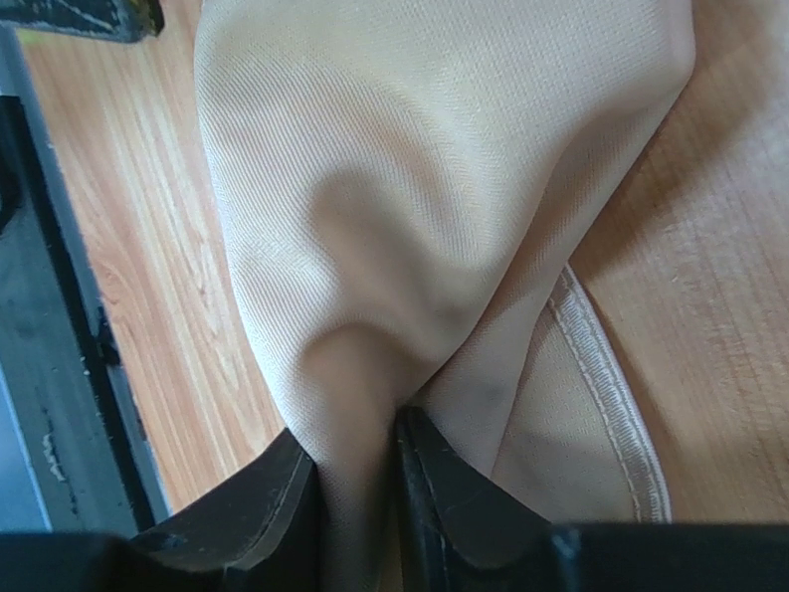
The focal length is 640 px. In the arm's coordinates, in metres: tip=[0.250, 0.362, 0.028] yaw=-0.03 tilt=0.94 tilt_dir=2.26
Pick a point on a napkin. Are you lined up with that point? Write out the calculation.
Napkin: pixel (410, 183)
Going straight down, the gripper lands at: (405, 402)
Error right in the picture ≈ 0.032 m
Error up in the picture ≈ 0.052 m
Picture right, in the arm's axes = (cos(yaw), sin(yaw)) = (cos(-0.03), sin(-0.03)) = (1.000, -0.030)
Picture up, in the arm's axes = (-sin(yaw), cos(yaw)) = (0.030, 1.000)
Move = error right × picture right + error up × picture up = 0.032 × (1.000, -0.030) + 0.052 × (0.030, 1.000) = (0.034, 0.051) m
Goal = tip + move = (0.250, 0.362) + (0.034, 0.051) = (0.284, 0.413) m
Length of the move = √(0.034² + 0.051²) = 0.061 m
Lined up (within 0.02 m)? 0.061 ≥ 0.02, so no
